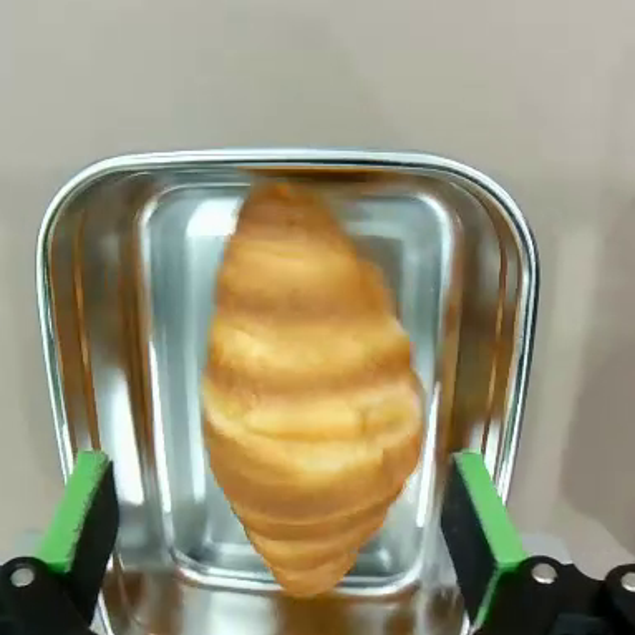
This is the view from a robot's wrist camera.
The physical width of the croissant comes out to 2.3 inches.
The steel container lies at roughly 6.0 inches from the camera.
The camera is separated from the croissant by 6.0 inches.
